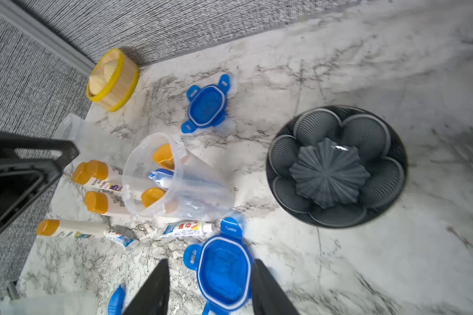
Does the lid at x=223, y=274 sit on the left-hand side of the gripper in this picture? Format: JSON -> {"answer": false}
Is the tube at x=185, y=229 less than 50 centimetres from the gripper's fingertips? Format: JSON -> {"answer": true}
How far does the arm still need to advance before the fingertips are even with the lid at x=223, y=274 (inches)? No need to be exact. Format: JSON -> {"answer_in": 4}
